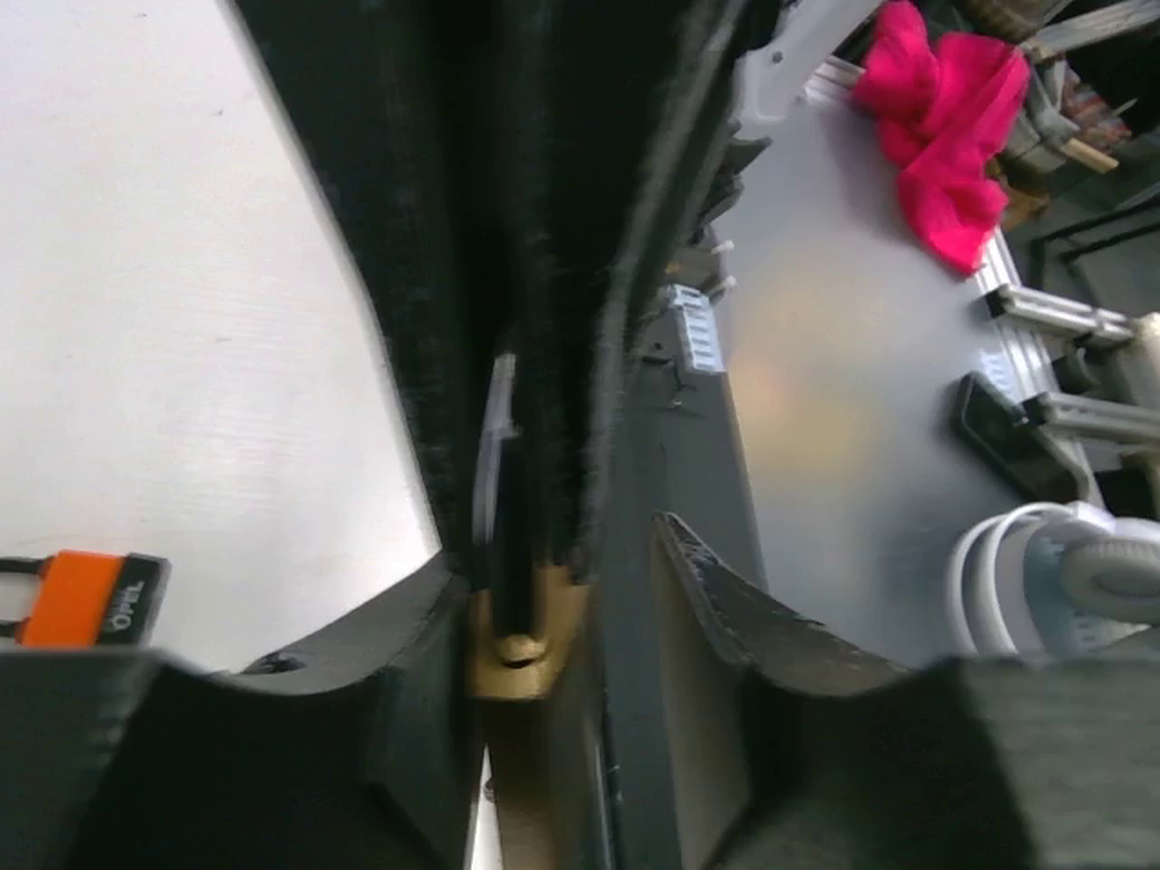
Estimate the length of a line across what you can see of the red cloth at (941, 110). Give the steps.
Physical span ≈ 19.5 cm
Endpoints: (906, 218), (967, 35)
Span in the image = √((967 - 906)² + (218 - 35)²) = 193 px
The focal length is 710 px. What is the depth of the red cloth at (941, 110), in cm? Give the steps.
Depth = focal length × physical span / span in the image = 710 × 19.5 / 193 = 71.7 cm
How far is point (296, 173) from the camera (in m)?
0.432
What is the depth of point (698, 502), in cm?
47.5
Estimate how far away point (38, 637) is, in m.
0.280
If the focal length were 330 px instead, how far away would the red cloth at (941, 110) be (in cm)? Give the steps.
Depth = focal length × physical span / span in the image = 330 × 19.5 / 193 = 33.3 cm
